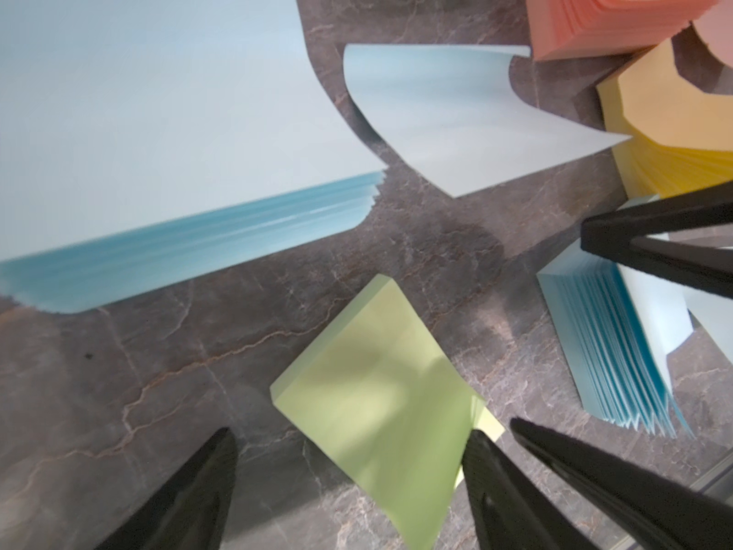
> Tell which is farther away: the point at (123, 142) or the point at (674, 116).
The point at (674, 116)
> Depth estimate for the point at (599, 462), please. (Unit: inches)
3.2 in
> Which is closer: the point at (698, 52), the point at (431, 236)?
The point at (431, 236)
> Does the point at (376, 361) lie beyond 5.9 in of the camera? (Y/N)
N
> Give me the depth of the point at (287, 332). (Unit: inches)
3.9 in
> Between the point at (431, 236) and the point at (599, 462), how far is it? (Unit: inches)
3.1 in
